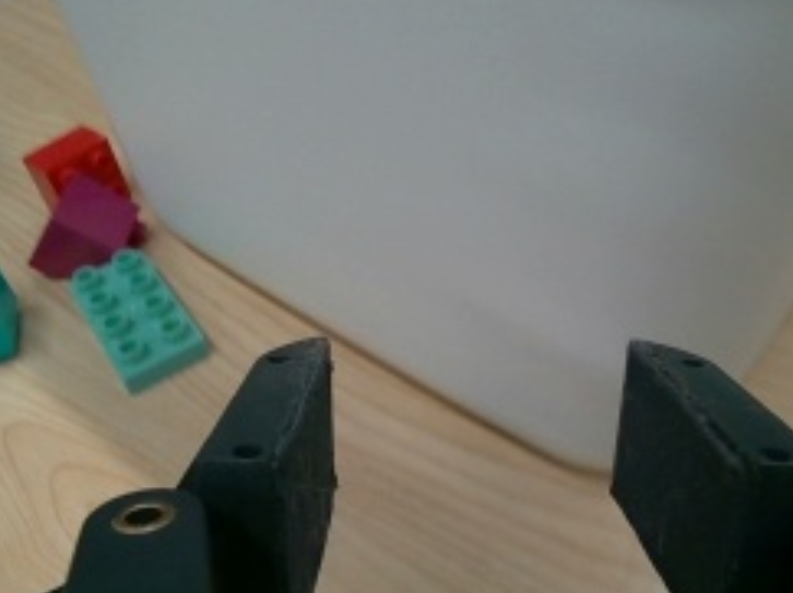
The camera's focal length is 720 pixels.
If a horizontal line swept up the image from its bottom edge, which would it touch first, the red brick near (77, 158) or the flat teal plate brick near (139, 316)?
the flat teal plate brick
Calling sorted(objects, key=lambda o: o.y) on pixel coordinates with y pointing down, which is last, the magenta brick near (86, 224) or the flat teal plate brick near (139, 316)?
the flat teal plate brick
